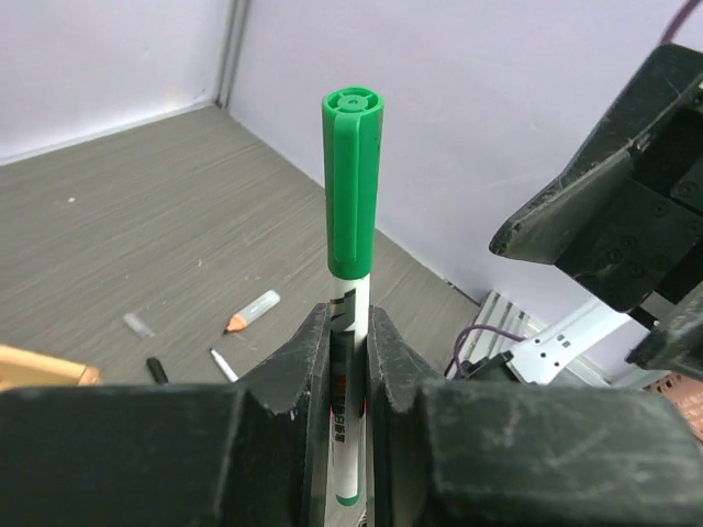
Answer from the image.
the green cap @ (353, 110) tip-to-tip length	43 millimetres
width of the green cap @ (353, 110) in scene	11 millimetres
closer one (the green cap @ (353, 110), the white pen @ (218, 357))	The green cap
Euclidean the green cap @ (353, 110)–the white pen @ (218, 357)	528 millimetres
